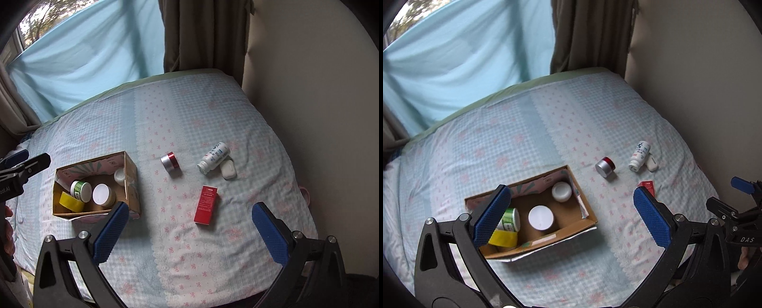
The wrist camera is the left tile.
What is the distance between the camera and the white bottle at pixel x=214, y=157? Reply in plain English.
Maybe 420 mm.
width of the small white case at pixel x=229, y=169? Reply in plain English.
My estimate is 47 mm.
Measured side to side, is the red carton at pixel x=206, y=208 larger than 32 mm? Answer yes or no.
yes
